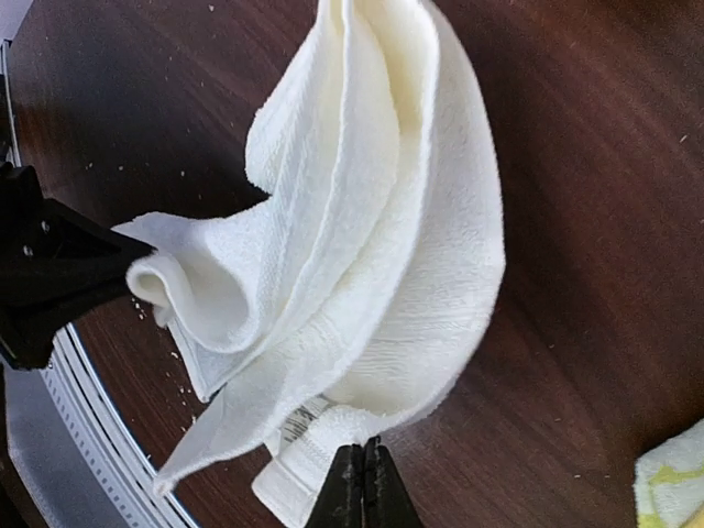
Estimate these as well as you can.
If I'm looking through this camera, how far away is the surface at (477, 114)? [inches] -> 4.2 inches
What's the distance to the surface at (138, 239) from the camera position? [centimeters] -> 18.8 centimeters
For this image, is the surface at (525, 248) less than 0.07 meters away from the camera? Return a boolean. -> False
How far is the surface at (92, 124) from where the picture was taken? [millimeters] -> 247 millimeters
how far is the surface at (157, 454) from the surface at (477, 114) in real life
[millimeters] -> 310 millimeters
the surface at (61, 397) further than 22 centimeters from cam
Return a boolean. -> True
